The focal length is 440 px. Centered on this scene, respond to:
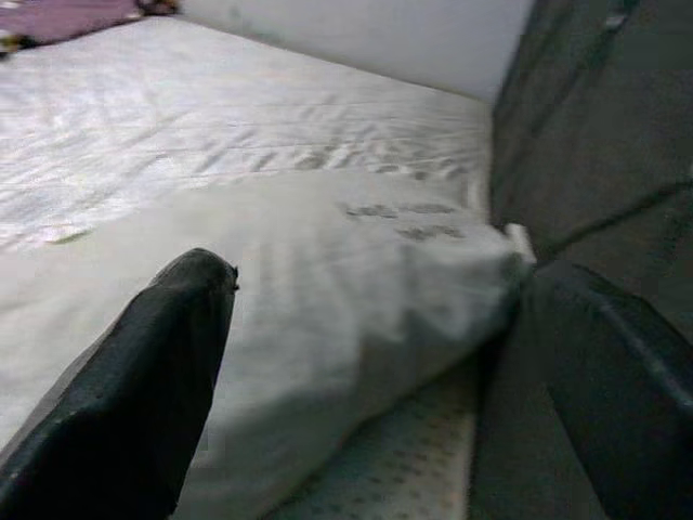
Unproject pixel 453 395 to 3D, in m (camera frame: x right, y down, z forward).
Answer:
(0.118, 0.154, 0.494)

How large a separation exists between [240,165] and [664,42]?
655 mm

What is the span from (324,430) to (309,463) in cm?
2.6

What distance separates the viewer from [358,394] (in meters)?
0.36

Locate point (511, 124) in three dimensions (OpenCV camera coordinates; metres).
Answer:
(0.319, -0.259, 0.857)

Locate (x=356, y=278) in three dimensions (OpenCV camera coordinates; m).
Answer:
(0.009, 0.019, 0.385)

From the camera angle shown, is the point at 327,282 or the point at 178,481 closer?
the point at 178,481

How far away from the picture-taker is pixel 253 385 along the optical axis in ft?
1.00

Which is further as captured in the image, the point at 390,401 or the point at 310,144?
the point at 310,144

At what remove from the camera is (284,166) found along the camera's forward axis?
84.5 centimetres

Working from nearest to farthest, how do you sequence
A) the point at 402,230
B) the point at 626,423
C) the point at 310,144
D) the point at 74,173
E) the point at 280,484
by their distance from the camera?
the point at 626,423 < the point at 280,484 < the point at 402,230 < the point at 74,173 < the point at 310,144

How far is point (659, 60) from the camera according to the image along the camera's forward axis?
1.052 ft

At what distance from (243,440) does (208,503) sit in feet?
0.13

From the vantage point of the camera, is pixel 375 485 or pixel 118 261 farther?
pixel 375 485

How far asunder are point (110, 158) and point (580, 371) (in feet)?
2.76

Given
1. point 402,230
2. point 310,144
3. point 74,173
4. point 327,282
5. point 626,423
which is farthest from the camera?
point 310,144

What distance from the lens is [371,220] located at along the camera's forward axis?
0.45 metres

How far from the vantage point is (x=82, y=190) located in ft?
2.24

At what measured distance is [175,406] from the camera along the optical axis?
0.228 feet

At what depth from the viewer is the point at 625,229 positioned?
0.948 feet

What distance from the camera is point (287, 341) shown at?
33.1cm

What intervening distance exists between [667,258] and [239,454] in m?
0.28

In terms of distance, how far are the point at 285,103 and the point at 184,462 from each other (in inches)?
42.17
